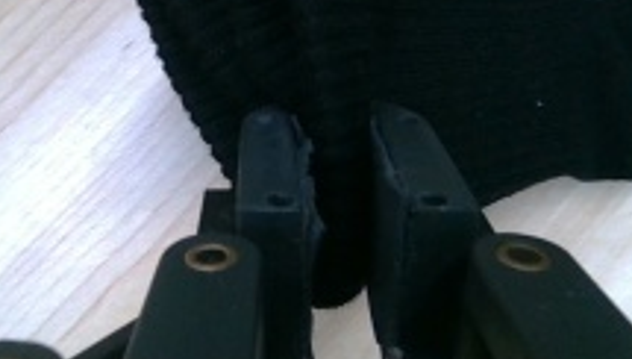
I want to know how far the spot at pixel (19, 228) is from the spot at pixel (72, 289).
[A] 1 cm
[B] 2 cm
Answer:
B
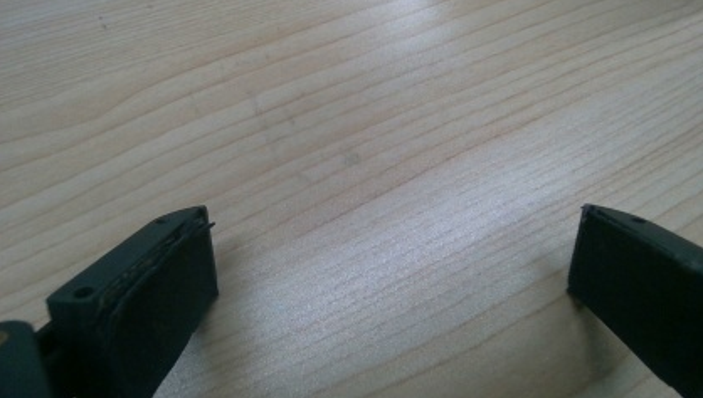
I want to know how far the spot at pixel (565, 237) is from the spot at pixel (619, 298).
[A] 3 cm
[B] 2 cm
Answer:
A
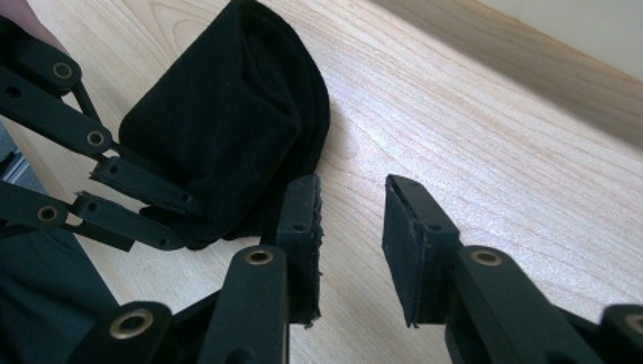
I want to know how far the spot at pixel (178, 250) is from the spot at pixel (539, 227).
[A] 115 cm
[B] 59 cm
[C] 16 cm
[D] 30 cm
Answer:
C
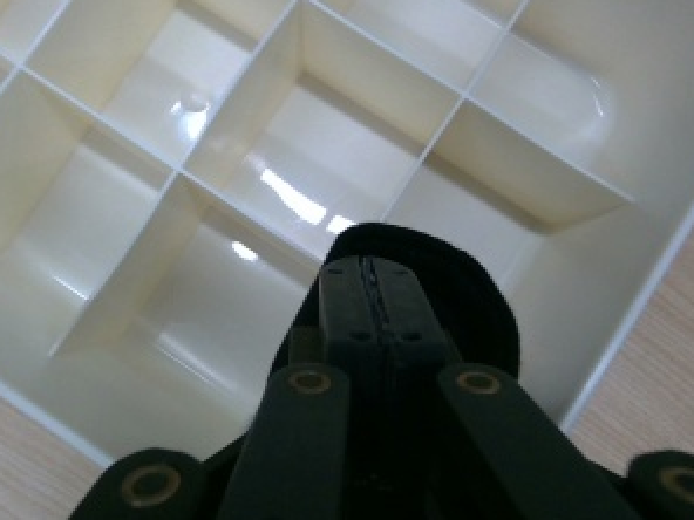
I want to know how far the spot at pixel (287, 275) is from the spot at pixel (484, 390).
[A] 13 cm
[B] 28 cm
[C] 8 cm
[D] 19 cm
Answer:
A
